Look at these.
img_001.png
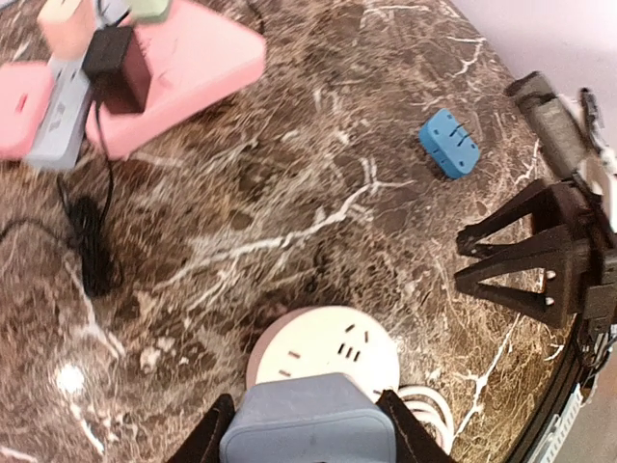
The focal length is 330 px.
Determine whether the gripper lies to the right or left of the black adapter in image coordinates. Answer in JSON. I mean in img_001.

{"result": "right"}

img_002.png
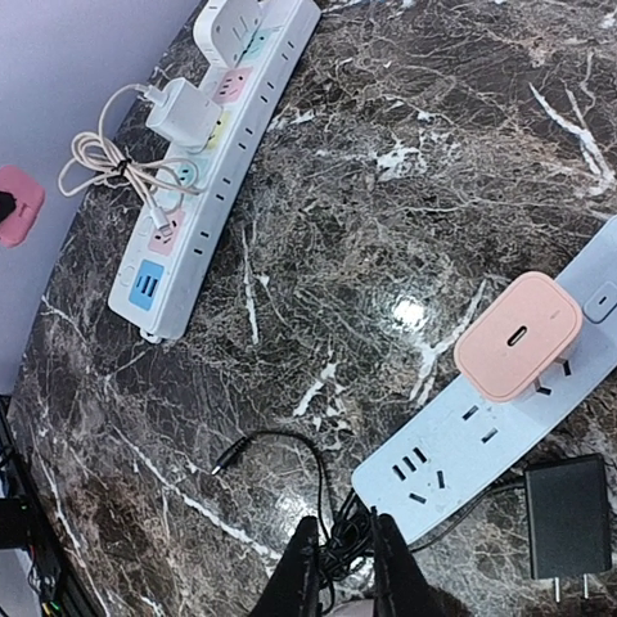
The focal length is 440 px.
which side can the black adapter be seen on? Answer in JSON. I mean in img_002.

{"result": "right"}

